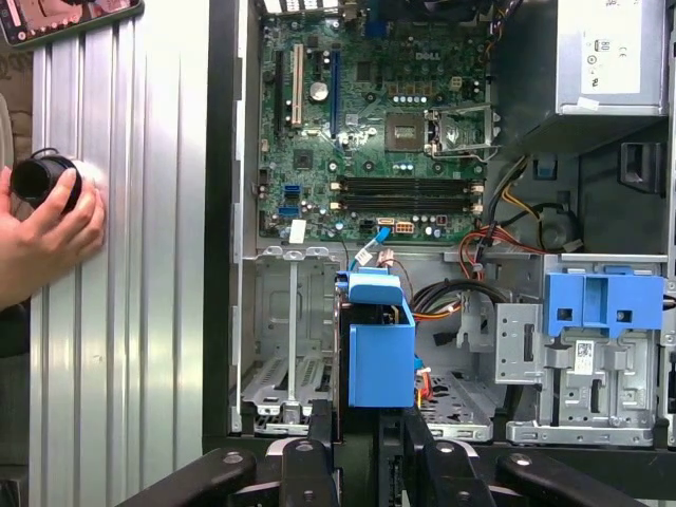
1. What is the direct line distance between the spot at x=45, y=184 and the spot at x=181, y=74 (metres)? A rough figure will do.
Approximately 0.19 metres.
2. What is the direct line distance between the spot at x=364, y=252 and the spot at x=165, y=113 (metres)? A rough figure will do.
Approximately 0.29 metres.
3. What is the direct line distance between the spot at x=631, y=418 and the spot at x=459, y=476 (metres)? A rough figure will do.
Approximately 0.29 metres.
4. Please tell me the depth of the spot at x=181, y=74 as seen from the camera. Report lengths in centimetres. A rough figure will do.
Approximately 48 centimetres.
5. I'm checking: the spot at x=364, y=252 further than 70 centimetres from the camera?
No.
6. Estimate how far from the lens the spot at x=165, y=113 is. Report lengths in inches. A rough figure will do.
Approximately 19 inches.
